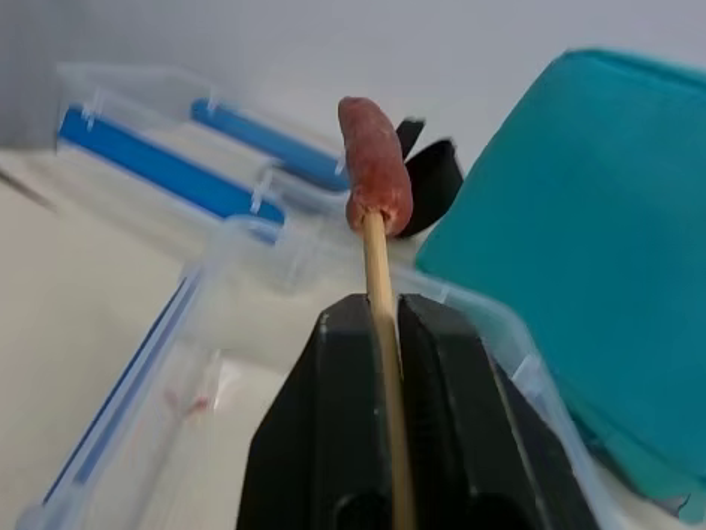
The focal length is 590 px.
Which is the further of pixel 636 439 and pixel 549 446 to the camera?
pixel 636 439

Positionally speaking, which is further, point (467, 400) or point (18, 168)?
point (18, 168)

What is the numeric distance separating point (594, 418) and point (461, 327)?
0.859 feet

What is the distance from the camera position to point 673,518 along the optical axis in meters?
0.262

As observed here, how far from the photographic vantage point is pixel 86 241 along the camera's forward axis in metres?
0.289

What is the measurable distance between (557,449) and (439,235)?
1.227ft

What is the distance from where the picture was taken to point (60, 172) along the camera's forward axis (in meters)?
0.337

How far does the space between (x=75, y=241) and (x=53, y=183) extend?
61 millimetres

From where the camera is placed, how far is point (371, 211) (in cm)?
13.2

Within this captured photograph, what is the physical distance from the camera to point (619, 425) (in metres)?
0.294

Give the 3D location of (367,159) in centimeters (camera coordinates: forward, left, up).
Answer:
(14.4, -0.3, 2.5)

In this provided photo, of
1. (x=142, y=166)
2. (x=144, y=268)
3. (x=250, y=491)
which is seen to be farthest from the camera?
(x=142, y=166)

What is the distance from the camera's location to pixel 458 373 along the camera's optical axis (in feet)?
0.222

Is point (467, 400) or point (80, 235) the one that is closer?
point (467, 400)

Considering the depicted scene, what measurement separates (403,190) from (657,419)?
0.722 ft

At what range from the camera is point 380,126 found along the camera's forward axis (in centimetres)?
16.7

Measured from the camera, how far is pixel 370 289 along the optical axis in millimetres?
103

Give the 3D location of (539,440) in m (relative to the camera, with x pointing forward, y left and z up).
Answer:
(0.063, -0.020, -0.019)

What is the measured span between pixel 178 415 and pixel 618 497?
196 millimetres

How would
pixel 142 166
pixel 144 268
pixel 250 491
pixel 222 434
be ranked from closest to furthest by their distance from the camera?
pixel 250 491
pixel 222 434
pixel 144 268
pixel 142 166

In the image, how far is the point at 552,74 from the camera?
1.340 ft

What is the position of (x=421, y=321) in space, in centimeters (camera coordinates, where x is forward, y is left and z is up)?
(7.8, -0.9, -0.8)

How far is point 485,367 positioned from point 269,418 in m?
0.026
